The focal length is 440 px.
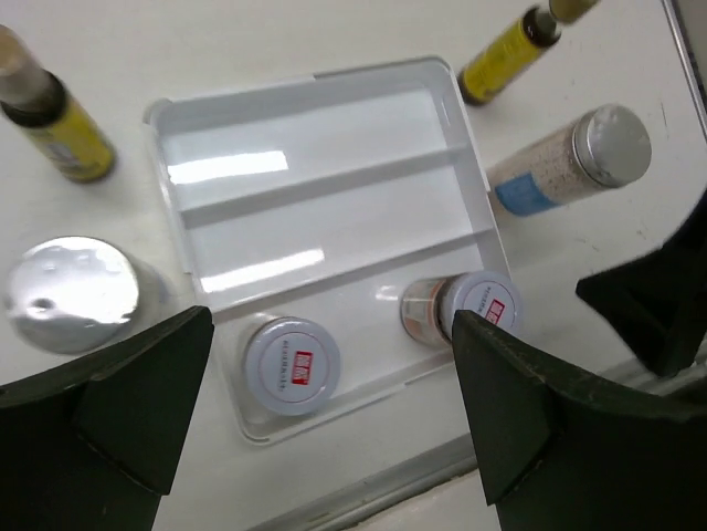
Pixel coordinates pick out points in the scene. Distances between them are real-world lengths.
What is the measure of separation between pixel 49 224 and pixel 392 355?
0.303 metres

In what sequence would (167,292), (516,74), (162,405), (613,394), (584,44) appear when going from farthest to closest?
(584,44), (516,74), (167,292), (162,405), (613,394)

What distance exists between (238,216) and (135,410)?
0.284m

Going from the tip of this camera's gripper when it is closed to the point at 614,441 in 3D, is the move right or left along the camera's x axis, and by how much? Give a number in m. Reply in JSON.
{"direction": "right", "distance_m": 0.042}

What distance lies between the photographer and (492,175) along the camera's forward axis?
1.348ft

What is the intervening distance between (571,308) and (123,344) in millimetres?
459

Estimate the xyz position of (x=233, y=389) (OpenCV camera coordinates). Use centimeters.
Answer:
(-9.1, 9.8, 35.4)

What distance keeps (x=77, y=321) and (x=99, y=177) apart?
181 millimetres

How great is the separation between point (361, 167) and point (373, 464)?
10.34 inches

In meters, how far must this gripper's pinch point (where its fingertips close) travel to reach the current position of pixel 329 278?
0.235

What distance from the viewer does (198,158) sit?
1.187 feet

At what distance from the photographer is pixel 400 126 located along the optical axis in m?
0.418

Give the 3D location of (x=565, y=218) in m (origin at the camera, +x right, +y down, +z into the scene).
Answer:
(0.238, -0.055, 0.466)

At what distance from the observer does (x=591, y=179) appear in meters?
0.306

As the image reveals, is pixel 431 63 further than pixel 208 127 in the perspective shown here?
Yes

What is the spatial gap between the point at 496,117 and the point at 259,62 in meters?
0.248

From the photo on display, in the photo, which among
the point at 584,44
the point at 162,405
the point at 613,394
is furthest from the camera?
the point at 584,44

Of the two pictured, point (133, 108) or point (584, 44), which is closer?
point (133, 108)

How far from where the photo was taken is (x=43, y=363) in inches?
12.83

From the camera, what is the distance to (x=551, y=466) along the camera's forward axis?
0.252 ft

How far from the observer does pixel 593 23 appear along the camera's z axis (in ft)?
1.652

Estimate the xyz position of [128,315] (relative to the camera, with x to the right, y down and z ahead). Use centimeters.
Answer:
(-10.6, 2.2, 21.0)

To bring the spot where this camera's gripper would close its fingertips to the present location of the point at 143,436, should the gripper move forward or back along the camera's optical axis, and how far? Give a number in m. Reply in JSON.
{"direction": "back", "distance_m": 0.047}

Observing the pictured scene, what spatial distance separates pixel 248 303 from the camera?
0.363 metres

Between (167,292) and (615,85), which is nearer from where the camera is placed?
(167,292)

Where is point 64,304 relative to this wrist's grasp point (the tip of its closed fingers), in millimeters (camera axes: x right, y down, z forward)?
(-127, 0, 53)

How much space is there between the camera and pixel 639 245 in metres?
0.490
